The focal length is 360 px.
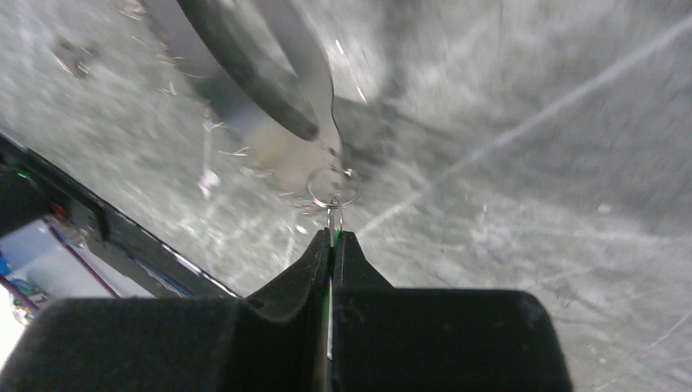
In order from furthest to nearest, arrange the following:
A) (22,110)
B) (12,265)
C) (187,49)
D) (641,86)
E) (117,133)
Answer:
(12,265) > (22,110) > (117,133) > (187,49) > (641,86)

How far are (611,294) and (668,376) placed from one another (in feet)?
0.18

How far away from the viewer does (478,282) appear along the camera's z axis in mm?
198

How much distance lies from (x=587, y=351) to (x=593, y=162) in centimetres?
11.3

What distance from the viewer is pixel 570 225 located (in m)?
0.16

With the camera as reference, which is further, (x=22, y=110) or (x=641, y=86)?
(x=22, y=110)

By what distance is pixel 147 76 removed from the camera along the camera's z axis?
23.5 cm

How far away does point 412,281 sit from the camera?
0.22 m

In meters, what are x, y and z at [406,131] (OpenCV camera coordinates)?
(0.026, -0.030, 0.170)

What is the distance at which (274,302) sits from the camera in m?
0.07

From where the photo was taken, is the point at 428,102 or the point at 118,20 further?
the point at 118,20

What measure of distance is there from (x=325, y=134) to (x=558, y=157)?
11.2 cm

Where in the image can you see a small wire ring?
(333,192)

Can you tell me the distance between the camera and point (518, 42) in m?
0.13

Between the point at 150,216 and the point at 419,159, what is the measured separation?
0.28m

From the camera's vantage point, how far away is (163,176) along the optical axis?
0.29 metres

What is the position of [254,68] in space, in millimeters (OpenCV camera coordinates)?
(-53, -68, 191)

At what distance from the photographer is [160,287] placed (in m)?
0.40
